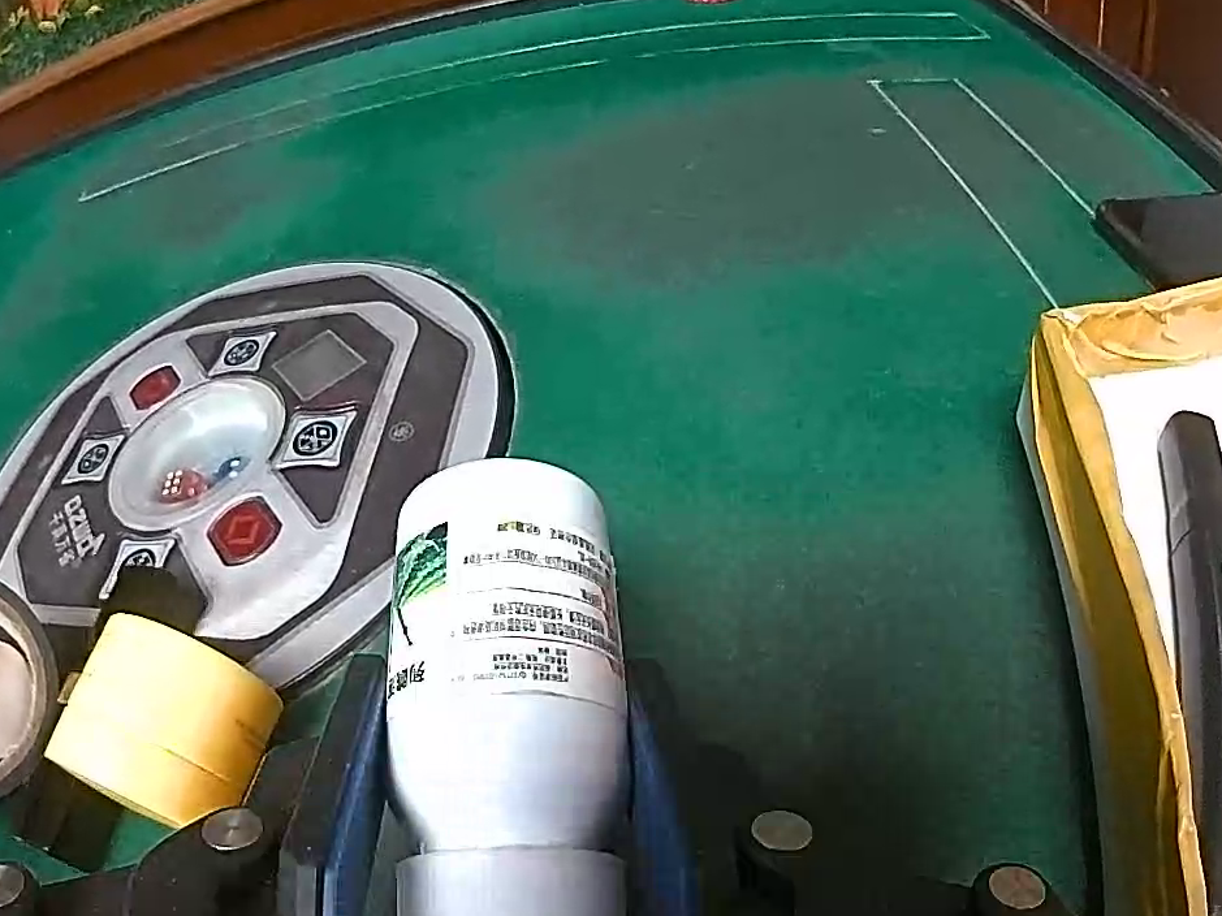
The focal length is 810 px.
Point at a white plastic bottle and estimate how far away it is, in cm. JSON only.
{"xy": [505, 656], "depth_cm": 9.7}
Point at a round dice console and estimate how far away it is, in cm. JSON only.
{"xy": [238, 448], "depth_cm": 22.3}
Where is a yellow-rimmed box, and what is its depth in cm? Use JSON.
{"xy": [1065, 474], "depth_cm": 12.2}
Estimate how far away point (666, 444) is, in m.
0.189
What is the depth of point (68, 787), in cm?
14.5
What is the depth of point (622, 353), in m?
0.214
